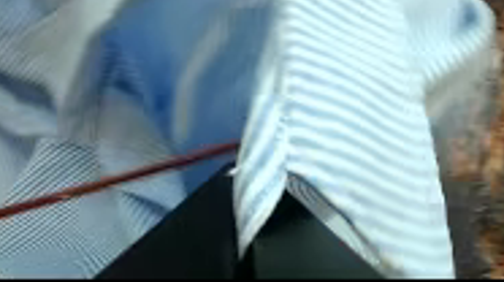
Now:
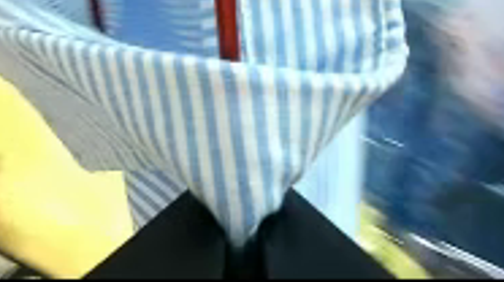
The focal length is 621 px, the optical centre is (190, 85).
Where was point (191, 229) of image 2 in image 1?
on the gripper
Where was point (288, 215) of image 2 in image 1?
on the gripper
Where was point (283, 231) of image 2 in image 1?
on the gripper
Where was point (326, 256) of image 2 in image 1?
on the gripper
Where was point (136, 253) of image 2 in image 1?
on the gripper
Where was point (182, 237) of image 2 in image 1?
on the gripper
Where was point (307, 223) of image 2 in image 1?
on the gripper
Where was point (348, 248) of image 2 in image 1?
on the gripper
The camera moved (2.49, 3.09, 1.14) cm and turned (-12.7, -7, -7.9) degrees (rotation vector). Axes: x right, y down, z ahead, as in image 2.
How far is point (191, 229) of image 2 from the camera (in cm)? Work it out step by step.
Same point in image 1: it moves with the camera, so can't triangulate
Depth by eye ≈ 12.2 cm
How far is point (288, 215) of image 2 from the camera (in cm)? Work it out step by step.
Same point in image 1: it moves with the camera, so can't triangulate
Depth by eye ≈ 13.0 cm
